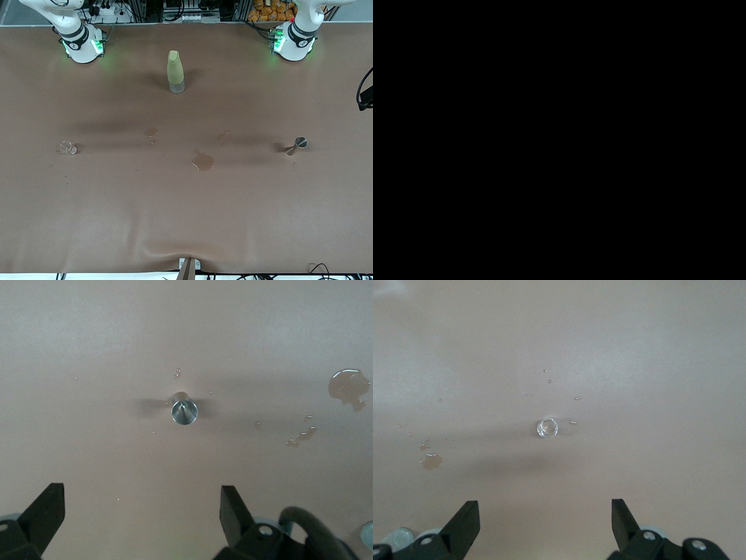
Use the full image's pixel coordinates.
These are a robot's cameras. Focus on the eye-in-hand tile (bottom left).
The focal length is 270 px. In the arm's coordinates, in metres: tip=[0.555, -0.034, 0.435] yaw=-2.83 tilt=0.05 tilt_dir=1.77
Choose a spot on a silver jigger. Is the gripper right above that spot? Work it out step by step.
Silver jigger: pixel (183, 410)
Spot straight below the gripper: (156, 399)
Gap right in the image ~ 0.055 m
Gap up in the image ~ -0.011 m
Image right, in the arm's axes = (cos(yaw), sin(yaw)) = (cos(-2.83), sin(-2.83)) = (-0.952, -0.307)
Image up, in the arm's axes = (-sin(yaw), cos(yaw)) = (0.307, -0.952)
Move = gap right * image right + gap up * image up = 0.055 * (-0.952, -0.307) + (-0.011) * (0.307, -0.952) = (-0.056, -0.006) m
Target = tip + move = (0.555, -0.034) + (-0.056, -0.006) = (0.499, -0.040) m
Distance to move = sqrt((-0.056)**2 + (-0.006)**2) = 0.056 m
Lined up (within 0.02 m)? 0.056 >= 0.02, so no
